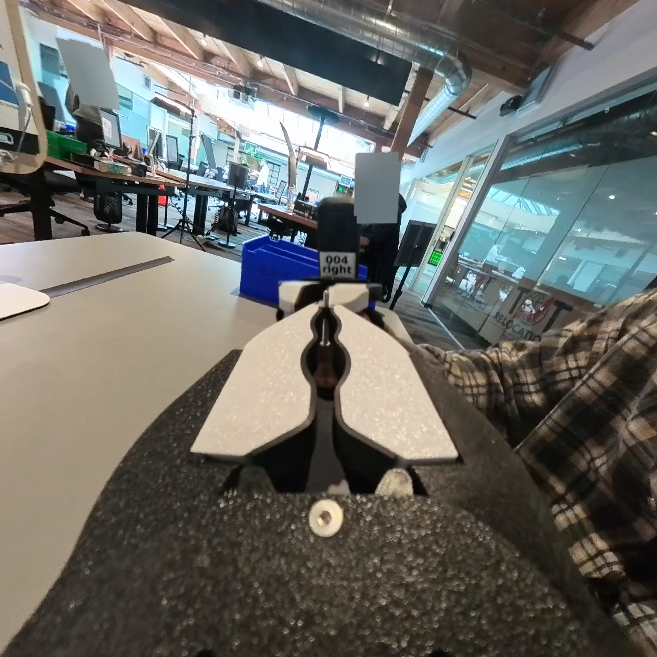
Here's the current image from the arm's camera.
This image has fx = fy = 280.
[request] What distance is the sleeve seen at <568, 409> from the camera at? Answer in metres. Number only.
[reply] 0.325
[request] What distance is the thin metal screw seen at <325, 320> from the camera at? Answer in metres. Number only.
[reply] 0.126
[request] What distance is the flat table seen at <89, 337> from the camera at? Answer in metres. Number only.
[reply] 0.313
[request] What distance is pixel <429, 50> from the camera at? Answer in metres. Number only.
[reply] 2.924
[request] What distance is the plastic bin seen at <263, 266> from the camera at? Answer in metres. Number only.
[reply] 0.547
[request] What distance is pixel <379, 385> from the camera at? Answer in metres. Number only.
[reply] 0.083
